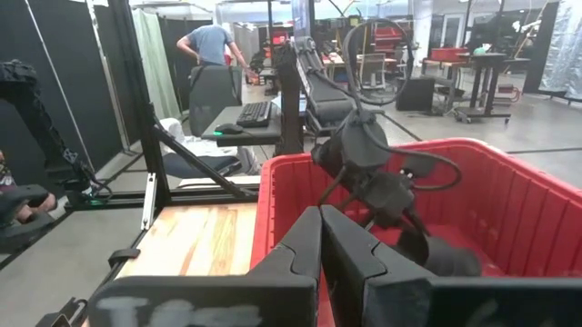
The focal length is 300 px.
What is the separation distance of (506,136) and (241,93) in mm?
3709

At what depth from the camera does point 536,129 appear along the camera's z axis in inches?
161.88

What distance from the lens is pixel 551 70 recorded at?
16.582 feet

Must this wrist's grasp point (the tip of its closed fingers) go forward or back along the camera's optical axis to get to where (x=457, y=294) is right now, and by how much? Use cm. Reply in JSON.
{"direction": "back", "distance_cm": 7.4}

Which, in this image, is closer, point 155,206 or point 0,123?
point 155,206

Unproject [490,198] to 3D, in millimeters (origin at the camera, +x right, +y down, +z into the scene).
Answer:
(367, 61, 537)

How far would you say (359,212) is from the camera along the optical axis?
0.56m

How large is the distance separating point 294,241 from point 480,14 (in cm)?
602.0

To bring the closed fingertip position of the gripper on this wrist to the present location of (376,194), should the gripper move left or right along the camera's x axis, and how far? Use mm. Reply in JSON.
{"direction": "right", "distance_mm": 110}

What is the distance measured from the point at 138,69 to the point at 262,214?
538mm

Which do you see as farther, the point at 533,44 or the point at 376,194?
the point at 533,44

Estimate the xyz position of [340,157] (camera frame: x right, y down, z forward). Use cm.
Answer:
(6.8, -1.1, 40.8)

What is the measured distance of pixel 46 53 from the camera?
9.062ft

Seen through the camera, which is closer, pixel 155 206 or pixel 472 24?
pixel 155 206

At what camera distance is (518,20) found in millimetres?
4691

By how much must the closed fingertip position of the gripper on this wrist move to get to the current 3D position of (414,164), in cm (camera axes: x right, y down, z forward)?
(17.6, -1.9, 33.5)

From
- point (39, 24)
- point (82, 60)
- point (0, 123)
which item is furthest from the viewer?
point (82, 60)

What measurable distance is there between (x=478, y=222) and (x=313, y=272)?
0.63 meters

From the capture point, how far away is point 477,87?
4.56 meters

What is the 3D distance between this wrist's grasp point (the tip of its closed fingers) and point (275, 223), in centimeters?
30.7

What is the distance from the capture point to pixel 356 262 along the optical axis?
65 millimetres

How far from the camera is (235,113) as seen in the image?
157.3 centimetres

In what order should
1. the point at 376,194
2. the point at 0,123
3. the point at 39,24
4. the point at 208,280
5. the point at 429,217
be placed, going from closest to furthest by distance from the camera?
1. the point at 208,280
2. the point at 376,194
3. the point at 429,217
4. the point at 0,123
5. the point at 39,24

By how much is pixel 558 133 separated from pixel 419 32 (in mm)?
2496

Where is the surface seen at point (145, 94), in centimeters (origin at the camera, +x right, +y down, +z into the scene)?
(-36.7, -18.0, 73.7)

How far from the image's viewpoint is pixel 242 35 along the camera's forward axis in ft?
13.36

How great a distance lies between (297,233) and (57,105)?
365.2cm
